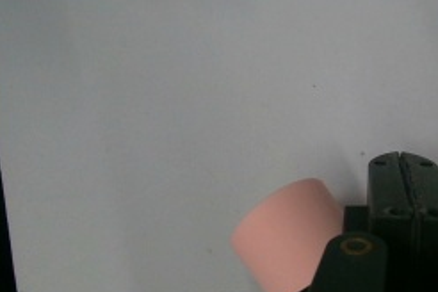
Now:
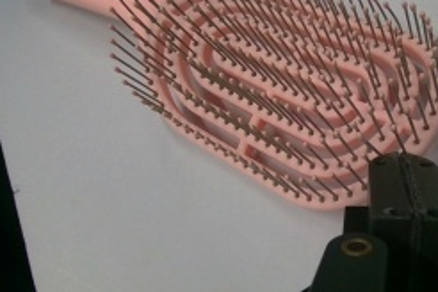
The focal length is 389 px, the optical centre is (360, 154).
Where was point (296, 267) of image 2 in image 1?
out of view
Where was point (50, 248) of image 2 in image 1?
out of view
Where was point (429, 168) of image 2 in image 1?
on the gripper
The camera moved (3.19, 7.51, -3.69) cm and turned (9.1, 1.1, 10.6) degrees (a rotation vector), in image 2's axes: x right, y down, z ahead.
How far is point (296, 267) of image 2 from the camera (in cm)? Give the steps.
Match in image 1: out of view, so can't triangulate
Depth by eye ≈ 12.3 cm
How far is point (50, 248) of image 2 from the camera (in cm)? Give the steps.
Match in image 1: out of view, so can't triangulate
Depth by eye ≈ 14.6 cm
